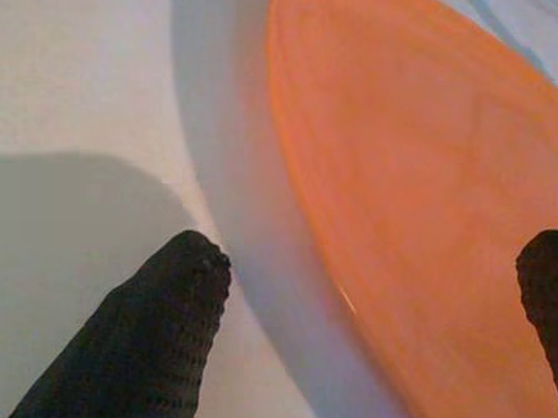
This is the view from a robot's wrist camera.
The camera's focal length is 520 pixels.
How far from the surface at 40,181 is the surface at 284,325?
6.1 centimeters

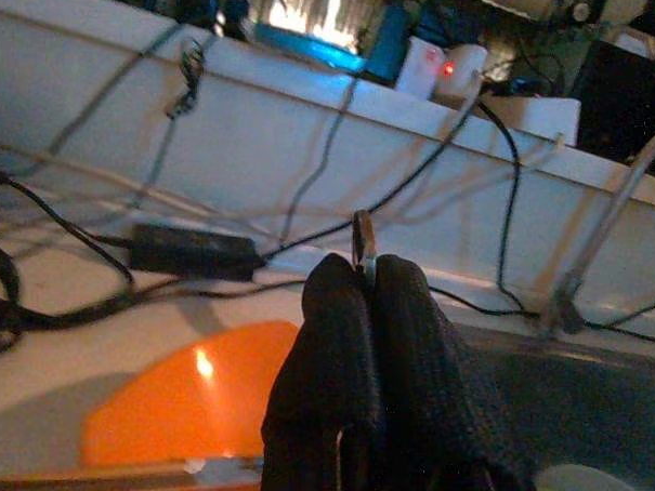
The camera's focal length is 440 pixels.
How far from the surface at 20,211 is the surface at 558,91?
61.2 centimeters

